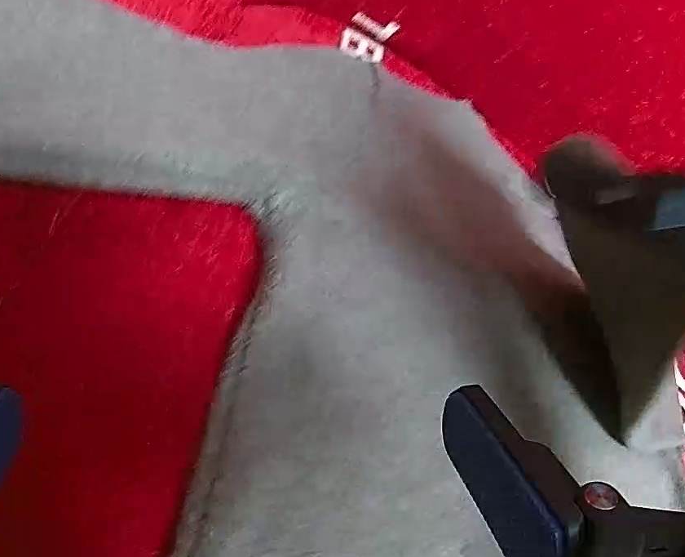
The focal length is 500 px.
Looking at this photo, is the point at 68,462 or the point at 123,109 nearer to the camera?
the point at 68,462

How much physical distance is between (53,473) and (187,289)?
7.9 cm

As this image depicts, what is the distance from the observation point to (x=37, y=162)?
0.15m

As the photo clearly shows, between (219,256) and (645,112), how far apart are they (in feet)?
1.35

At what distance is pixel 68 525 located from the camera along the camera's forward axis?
11.4 centimetres

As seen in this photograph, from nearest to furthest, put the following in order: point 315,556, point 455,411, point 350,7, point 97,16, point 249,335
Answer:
1. point 455,411
2. point 315,556
3. point 249,335
4. point 97,16
5. point 350,7

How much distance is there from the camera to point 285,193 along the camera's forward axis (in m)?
0.20

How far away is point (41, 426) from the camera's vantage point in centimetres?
12.3

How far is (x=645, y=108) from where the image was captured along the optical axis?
0.38 metres

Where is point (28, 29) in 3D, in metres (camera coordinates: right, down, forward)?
(-0.130, -0.107, 0.165)

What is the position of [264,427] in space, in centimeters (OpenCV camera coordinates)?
(-2.3, 4.6, 14.9)

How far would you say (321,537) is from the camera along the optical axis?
0.459 ft

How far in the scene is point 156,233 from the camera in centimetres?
17.7

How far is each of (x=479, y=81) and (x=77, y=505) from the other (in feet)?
1.33

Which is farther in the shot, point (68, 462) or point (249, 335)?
point (249, 335)

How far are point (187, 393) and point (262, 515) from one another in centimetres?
4.6

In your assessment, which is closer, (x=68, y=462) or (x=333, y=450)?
(x=68, y=462)

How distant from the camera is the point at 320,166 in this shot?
0.23 metres

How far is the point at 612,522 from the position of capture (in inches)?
2.74

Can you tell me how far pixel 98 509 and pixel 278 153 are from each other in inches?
6.25

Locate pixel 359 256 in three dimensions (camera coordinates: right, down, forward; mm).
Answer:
(7, -8, 201)

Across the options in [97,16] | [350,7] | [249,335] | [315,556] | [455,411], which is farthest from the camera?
[350,7]

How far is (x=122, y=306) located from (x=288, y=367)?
59 mm
